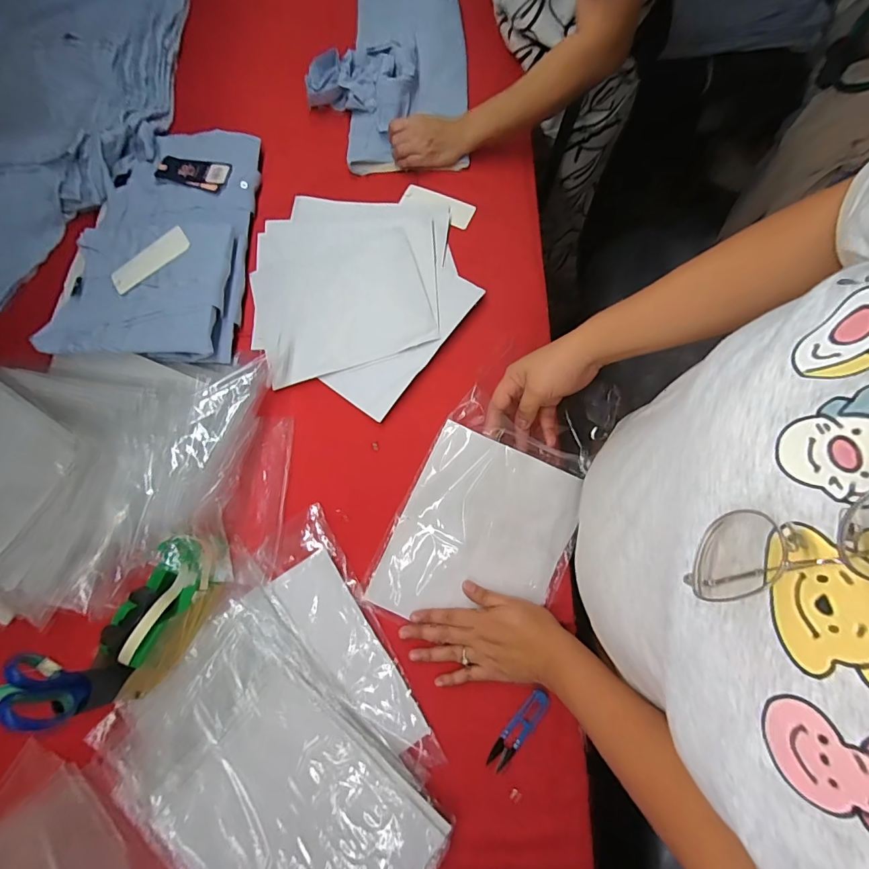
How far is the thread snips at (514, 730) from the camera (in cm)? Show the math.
Endpoints: (544, 690), (487, 766)
Actual span ≈ 11.3 cm
Span in the image = √((544 − 487)² + (766 − 690)²) = 95 px
Focal length ≈ 430 px
Depth = focal length × actual span ÷ span in the image = 430 × 11.3 ÷ 95 = 51.1 cm
